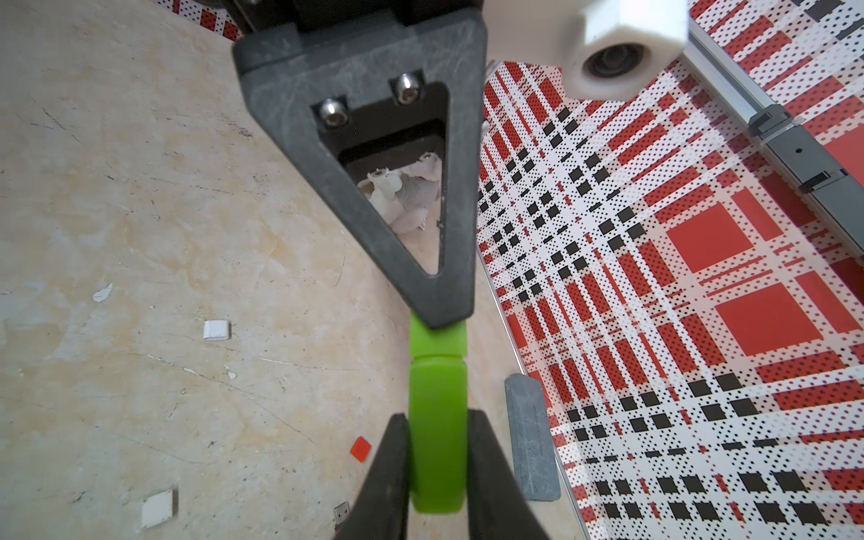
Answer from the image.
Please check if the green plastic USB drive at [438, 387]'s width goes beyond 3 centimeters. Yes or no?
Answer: No.
